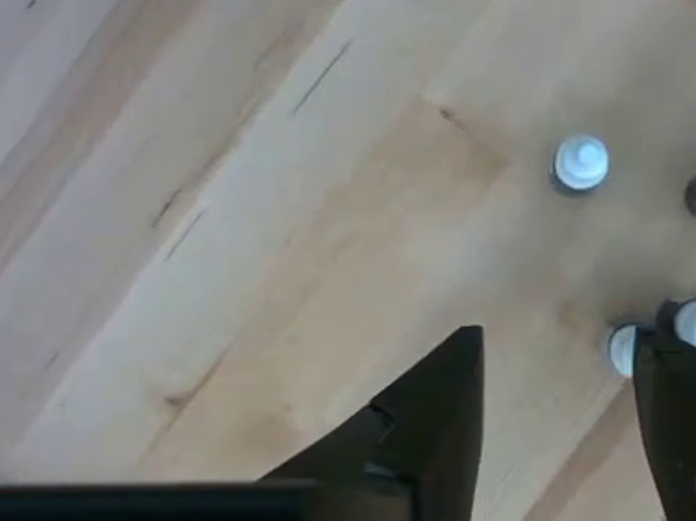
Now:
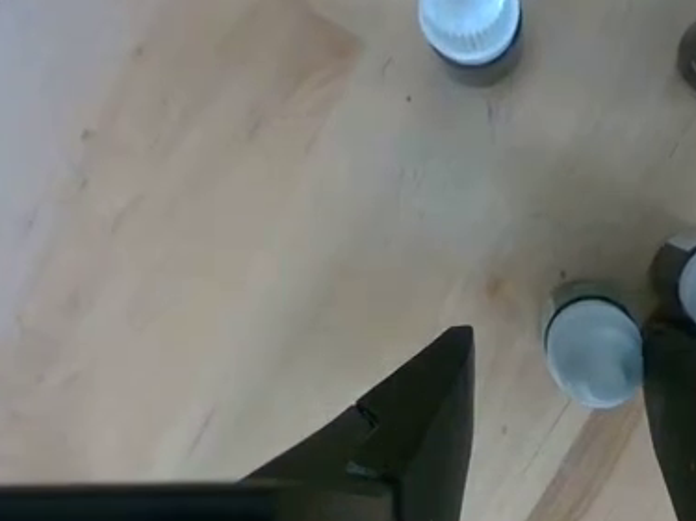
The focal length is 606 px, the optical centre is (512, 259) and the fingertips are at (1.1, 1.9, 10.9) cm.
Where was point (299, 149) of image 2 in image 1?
[460, 219]
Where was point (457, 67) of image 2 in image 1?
[568, 188]
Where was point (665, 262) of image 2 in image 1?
[666, 309]
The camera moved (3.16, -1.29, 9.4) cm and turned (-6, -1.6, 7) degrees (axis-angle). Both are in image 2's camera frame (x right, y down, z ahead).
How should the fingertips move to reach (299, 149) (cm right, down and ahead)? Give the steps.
Match in image 1: (460, 219)
Lens distortion: small
Without the rotation = (460, 219) rotated by (6, 1.6, -7) degrees = (468, 161)
Parallax in x = 468 - 299 = 169 px
Pixels from centre = 468 - 512 = -44 px
Depth = (focal length * move right - pixels from centre * move ahead) / parallax = (606 * 3.16 - (-44) * 9.4) / 169 = (1914.96 - (-413.6)) / 169 = 2328.56 / 169 = 13.8 cm
Right of the camera = (x - centre x) * depth / focal length = (299 - 512) * 13.8 / 606 = -4.9 cm
Down from the camera = (y - centre y) * depth / focal length = (149 - 259) * 13.8 / 606 = -2.5 cm
From the fingertips = (right, down, depth) - fingertips = (-4.9, -2.5, 13.8) - (1.1, 1.9, 10.9) = (-6.0, -4.4, 2.9) cm
Between the fingers? no
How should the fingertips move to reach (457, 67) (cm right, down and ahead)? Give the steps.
Match in image 1: (568, 188)
Lens distortion: small
Without the rotation = (568, 188) rotated by (6, 1.6, -7) degrees = (573, 115)
Parallax in x = 573 - 457 = 116 px
Pixels from centre = 573 - 512 = 61 px
Depth = (focal length * move right - pixels from centre * move ahead) / parallax = (606 * 3.16 - 61 * 9.4) / 116 = (1914.96 - 573.4) / 116 = 1341.56 / 116 = 11.6 cm
Right of the camera = (x - centre x) * depth / focal length = (457 - 512) * 11.6 / 606 = -1.1 cm
Down from the camera = (y - centre y) * depth / focal length = (67 - 259) * 11.6 / 606 = -3.7 cm
From the fingertips = (right, down, depth) - fingertips = (-1.1, -3.7, 11.6) - (1.1, 1.9, 10.9) = (-2.2, -5.6, 0.7) cm
Between the fingers? no
